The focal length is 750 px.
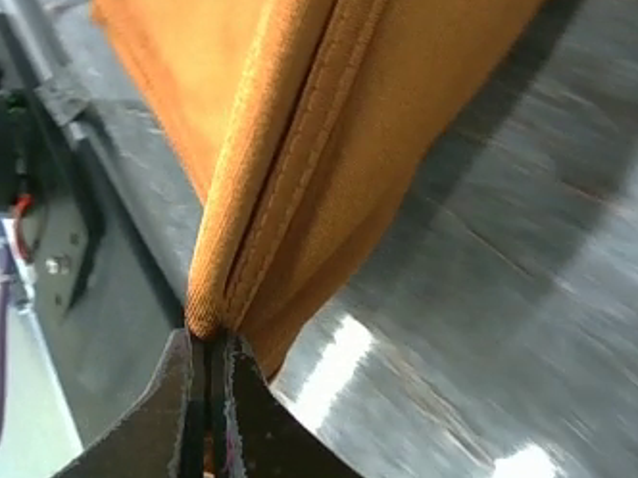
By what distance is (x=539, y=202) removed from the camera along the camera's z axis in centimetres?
15.1

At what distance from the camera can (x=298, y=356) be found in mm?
217

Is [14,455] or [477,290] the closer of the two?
[477,290]

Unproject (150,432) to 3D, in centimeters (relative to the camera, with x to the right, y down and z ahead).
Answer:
(-2.1, 2.5, 9.3)

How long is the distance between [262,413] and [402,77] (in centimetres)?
6.5

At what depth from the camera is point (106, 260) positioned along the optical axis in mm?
322

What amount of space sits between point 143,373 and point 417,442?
15.0 centimetres

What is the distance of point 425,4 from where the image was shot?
0.127 meters

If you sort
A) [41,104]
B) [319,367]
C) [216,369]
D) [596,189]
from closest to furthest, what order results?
1. [216,369]
2. [596,189]
3. [319,367]
4. [41,104]

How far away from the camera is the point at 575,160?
0.145 m

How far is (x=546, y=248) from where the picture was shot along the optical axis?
150 mm

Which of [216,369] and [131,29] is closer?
[216,369]

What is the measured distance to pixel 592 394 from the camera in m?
0.144

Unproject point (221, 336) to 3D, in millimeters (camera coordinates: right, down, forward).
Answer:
(-18, 18, 140)

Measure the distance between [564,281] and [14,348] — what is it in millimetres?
389

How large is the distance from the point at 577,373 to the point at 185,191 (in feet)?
0.518

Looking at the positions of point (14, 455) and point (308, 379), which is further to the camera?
point (14, 455)

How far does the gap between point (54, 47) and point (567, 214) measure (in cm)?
30.2

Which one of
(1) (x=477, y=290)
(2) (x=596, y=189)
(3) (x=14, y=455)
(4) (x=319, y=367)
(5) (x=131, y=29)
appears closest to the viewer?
(2) (x=596, y=189)

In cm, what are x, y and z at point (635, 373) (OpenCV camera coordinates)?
(5.5, 2.3, 13.8)

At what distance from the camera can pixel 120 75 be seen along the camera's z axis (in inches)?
12.06

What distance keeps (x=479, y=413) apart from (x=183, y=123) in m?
0.147

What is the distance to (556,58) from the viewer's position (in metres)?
0.147
